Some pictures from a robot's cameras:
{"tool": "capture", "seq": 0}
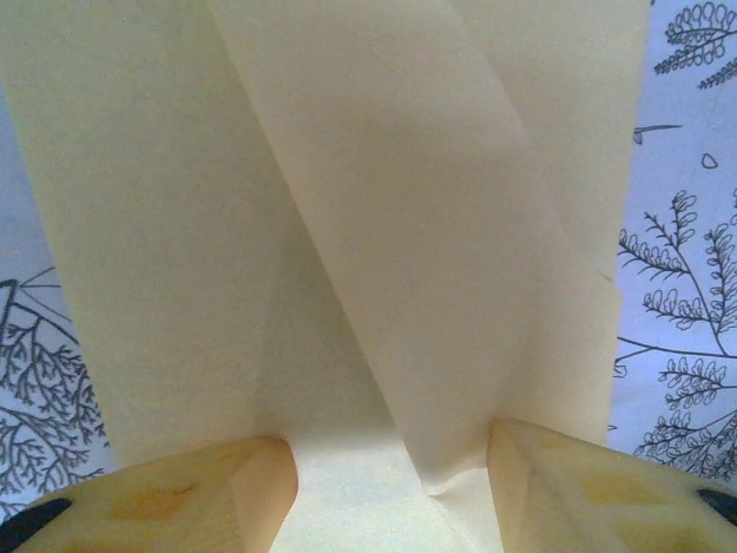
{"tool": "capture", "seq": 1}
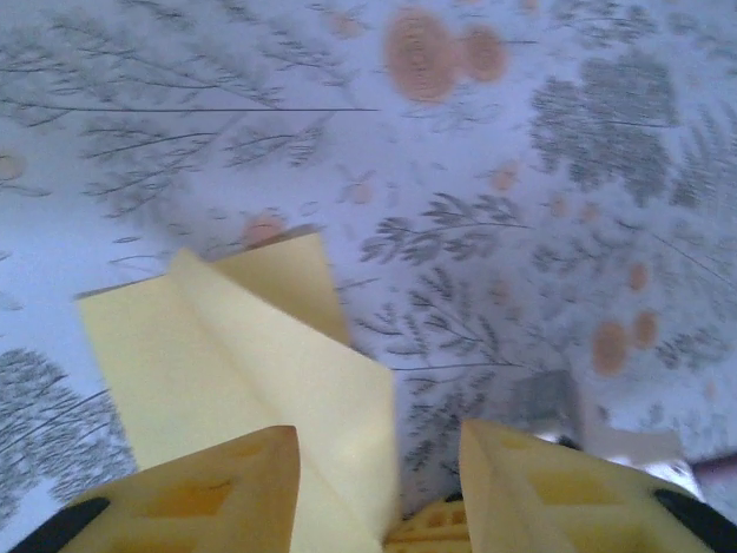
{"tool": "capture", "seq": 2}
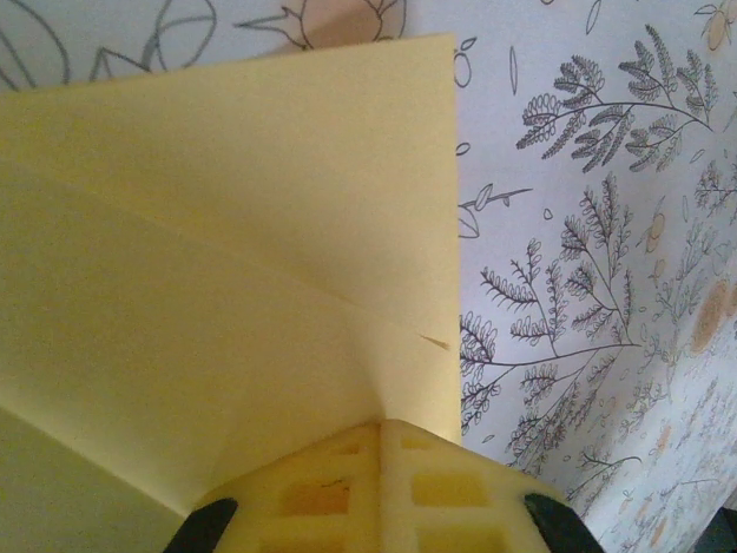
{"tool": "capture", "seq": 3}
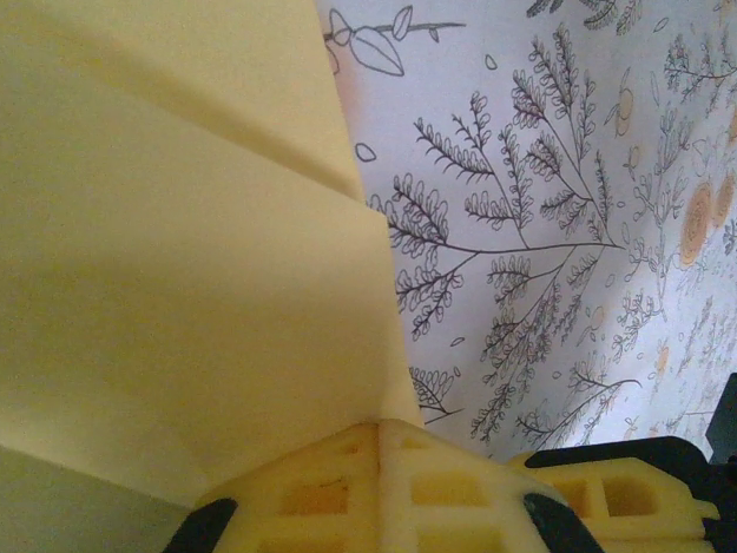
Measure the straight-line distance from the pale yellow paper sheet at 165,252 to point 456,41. ~6.6 cm
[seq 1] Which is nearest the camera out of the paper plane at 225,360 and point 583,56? the paper plane at 225,360
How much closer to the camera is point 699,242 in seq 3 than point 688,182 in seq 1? 12.4 cm
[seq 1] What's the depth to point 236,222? ~18.9 cm
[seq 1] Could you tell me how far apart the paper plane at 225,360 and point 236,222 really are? ~5.7 cm
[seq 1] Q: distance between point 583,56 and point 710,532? ~30.1 cm
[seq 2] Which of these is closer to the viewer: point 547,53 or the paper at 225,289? the paper at 225,289
